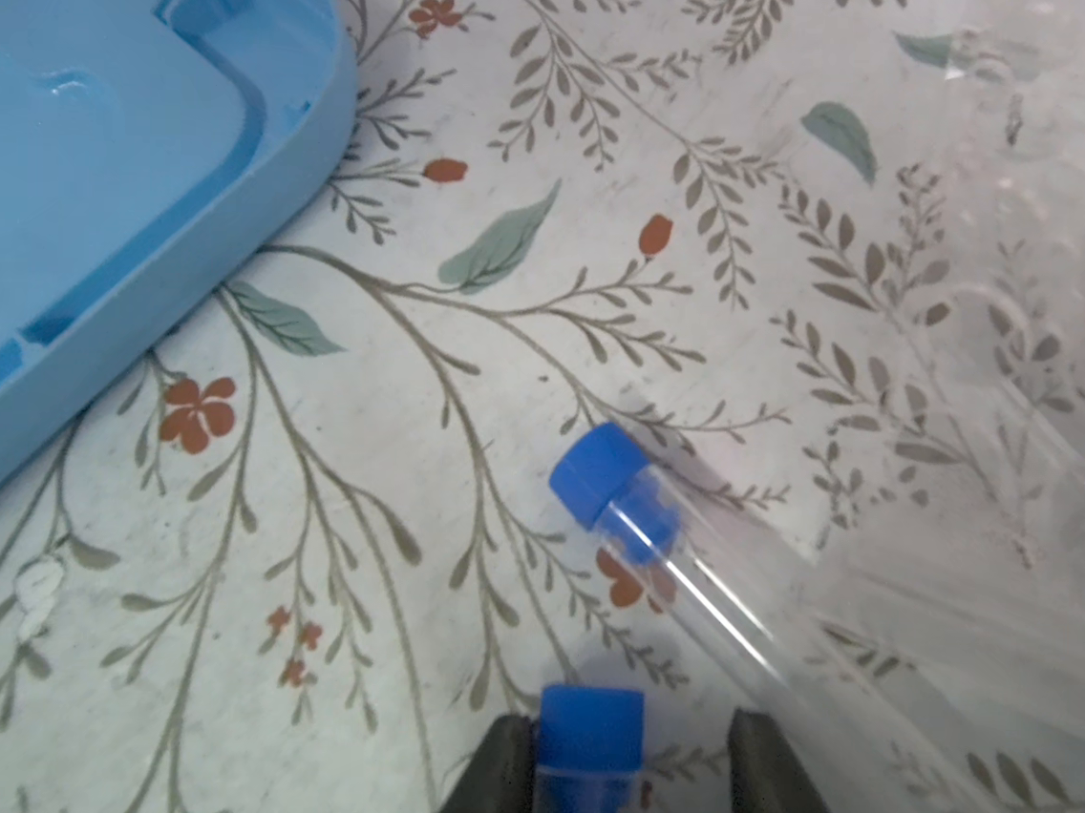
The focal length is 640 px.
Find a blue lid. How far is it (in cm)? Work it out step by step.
Position in the image: (591, 722)
Edges: (540, 772), (630, 776)
Span in the image = sqrt((630 - 540)^2 + (776 - 772)^2) = 90 px
True span: about 1.3 cm
Distance from the camera = focal length * true span / span in the image = 640 * 1.3 / 90 = 9.2 cm
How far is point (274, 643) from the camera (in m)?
0.108
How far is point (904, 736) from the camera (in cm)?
9.8
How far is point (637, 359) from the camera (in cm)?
12.4
